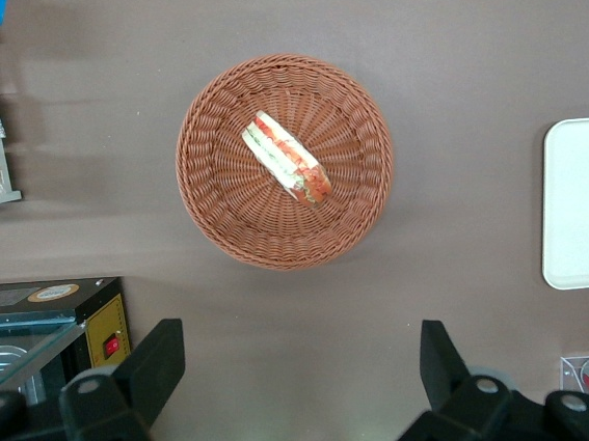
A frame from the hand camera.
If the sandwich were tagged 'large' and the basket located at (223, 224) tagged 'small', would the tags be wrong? yes
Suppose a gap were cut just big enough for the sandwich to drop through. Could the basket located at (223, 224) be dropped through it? no
